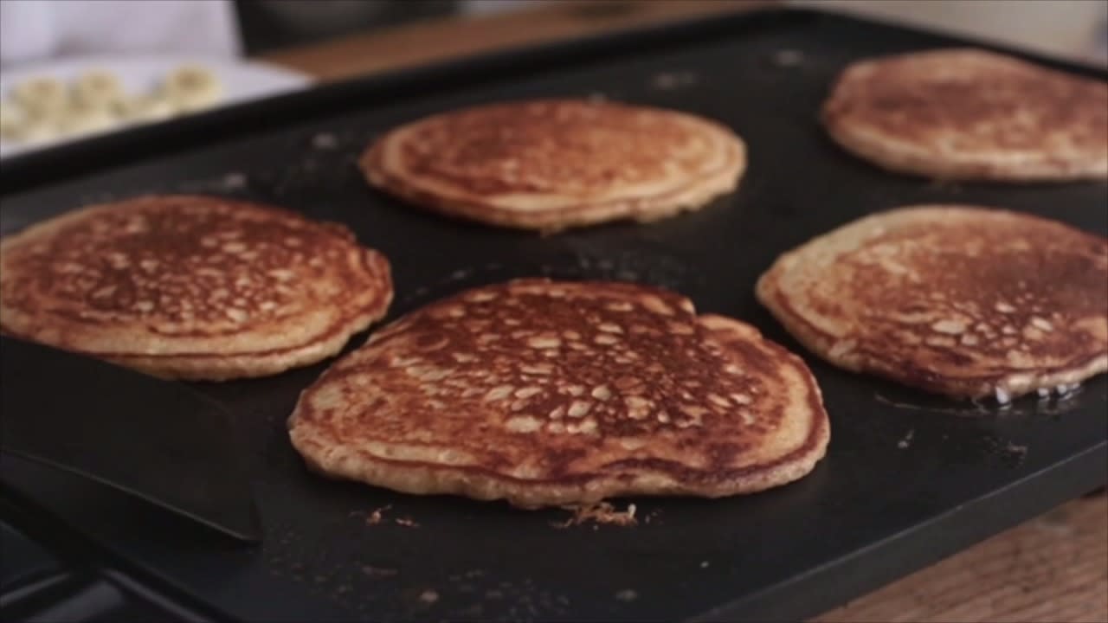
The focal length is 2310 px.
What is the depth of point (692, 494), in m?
0.505
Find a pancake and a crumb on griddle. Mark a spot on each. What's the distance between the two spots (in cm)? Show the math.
Pancake: at (563, 399), depth ≈ 53.1 cm
Crumb on griddle: at (598, 516), depth ≈ 49.8 cm
Gap in the image plane ≈ 2.5 cm
Depth gap = 53.1 - 49.8 = 3.3 cm
Straight-line distance = sqrt(gap in the image plane^2 + depth gap^2) = sqrt(2.5^2 + 3.3^2) = 4.1 cm
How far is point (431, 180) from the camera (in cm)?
67.7
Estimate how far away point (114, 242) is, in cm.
62.3
